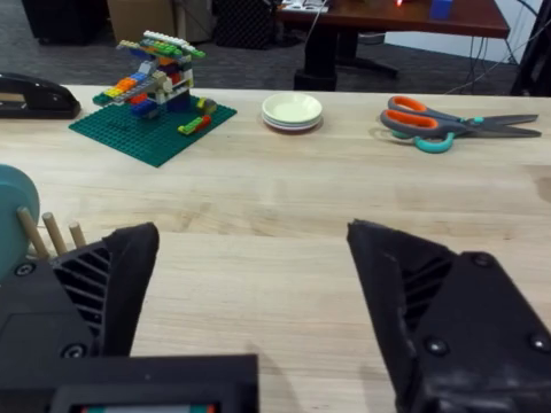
**Seen from the camera, which is farther off, the point at (191,37) or the point at (489,163)? Answer in a sentence.**
I think the point at (191,37).

**What's the z-distance of the point at (454,225) from the camera? Answer in a sentence.**
It's about 423mm away.

**does the point at (427,233) sit closer to the lens than the point at (62,140) does
Return a boolean.**
true

**Please tell me whether the point at (316,132) or the point at (70,54) is farther from the camera. Answer in a sentence.**
The point at (70,54) is the more distant one.

